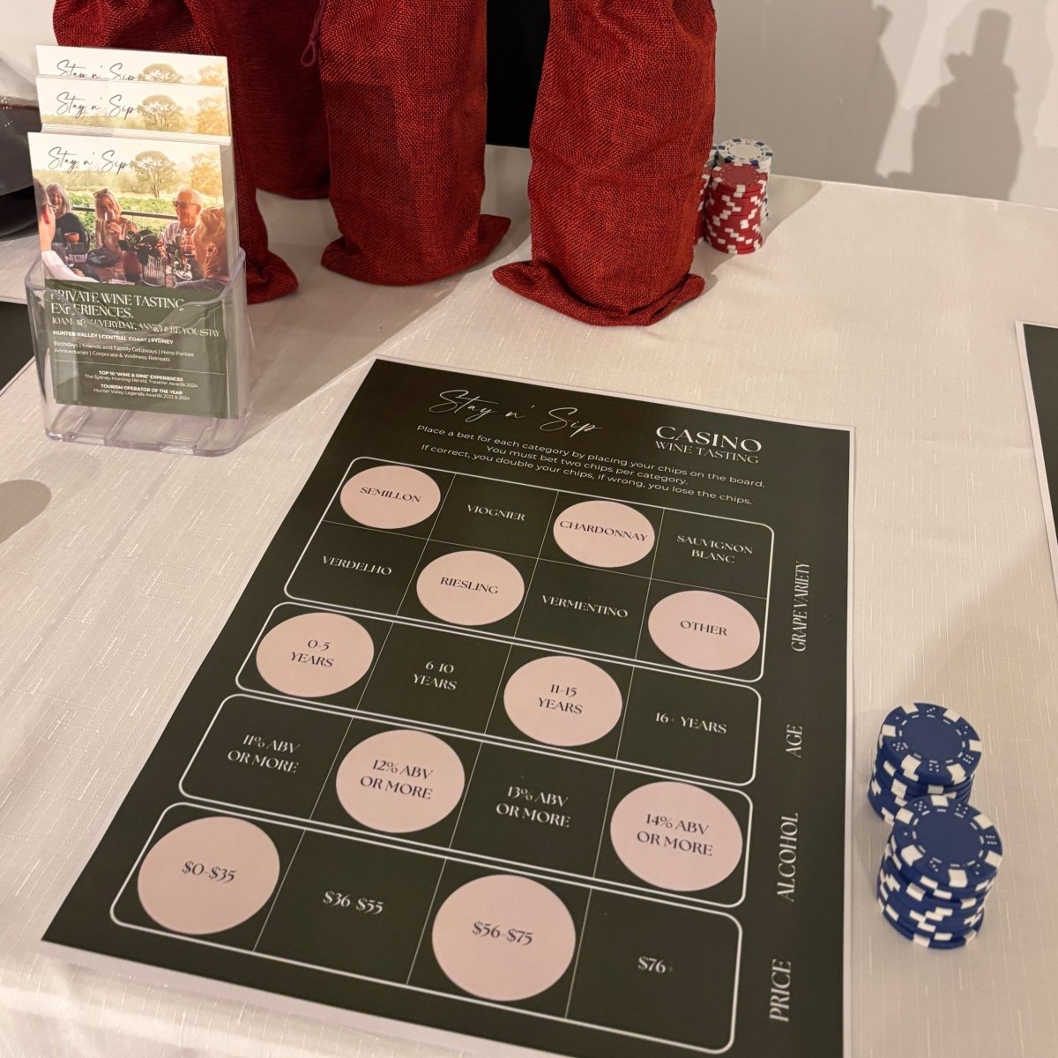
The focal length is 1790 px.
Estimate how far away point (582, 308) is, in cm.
95.7
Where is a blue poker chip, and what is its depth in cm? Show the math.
Pixel: (930, 744)
Opposite edges: (882, 726), (979, 762)
Span in pixels = √((979 − 882)² + (762 − 726)²) = 103 px
True span ≈ 4.1 cm
Distance from the camera = focal length × true span ÷ span in pixels = 1790 × 4.1 ÷ 103 = 71.3 cm
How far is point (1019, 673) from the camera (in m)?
0.77
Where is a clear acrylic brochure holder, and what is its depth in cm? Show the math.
Pixel: (148, 421)
Opposite edges: (38, 366), (248, 385)
Span in pixels = √((248 − 38)² + (385 − 366)²) = 211 px
True span ≈ 10.1 cm
Distance from the camera = focal length × true span ÷ span in pixels = 1790 × 10.1 ÷ 211 = 85.7 cm
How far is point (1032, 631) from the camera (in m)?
0.79
